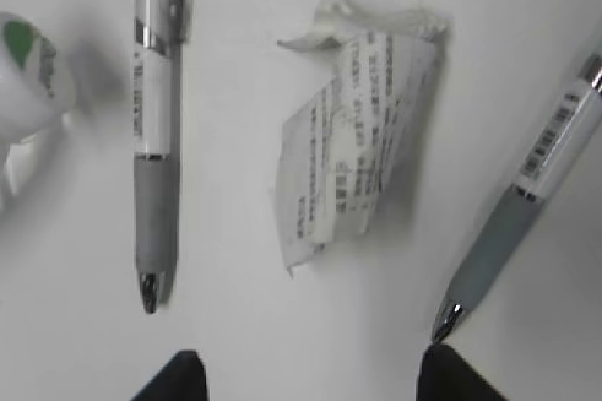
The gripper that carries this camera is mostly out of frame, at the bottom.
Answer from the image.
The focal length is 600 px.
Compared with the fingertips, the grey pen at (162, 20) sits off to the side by 4 cm to the left.
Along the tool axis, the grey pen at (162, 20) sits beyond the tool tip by 10 cm.
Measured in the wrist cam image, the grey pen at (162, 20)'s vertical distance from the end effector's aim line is 7 cm up.
